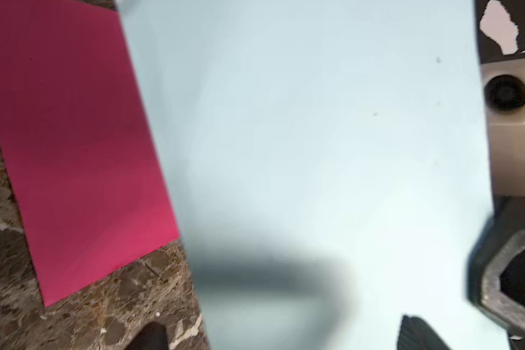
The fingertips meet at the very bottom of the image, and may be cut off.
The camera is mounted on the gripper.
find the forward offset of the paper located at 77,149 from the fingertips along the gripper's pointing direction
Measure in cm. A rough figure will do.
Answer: 17 centimeters
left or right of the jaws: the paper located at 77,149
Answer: Left
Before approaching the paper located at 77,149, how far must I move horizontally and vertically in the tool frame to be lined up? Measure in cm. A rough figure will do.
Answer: Left by 15 centimeters, down by 4 centimeters
